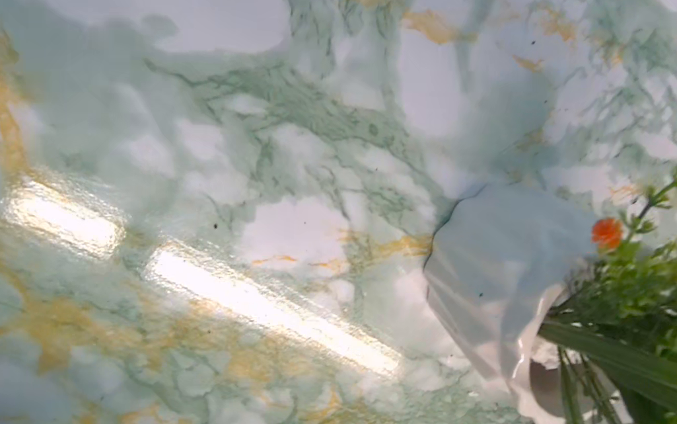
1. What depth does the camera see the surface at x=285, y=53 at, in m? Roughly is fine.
0.19
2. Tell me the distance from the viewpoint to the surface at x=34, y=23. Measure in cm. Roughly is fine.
17
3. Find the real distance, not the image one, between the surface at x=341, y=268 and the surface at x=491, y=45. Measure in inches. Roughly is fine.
5
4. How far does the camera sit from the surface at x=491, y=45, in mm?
210
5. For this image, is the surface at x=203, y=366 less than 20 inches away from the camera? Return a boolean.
True
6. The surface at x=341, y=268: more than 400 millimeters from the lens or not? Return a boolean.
False
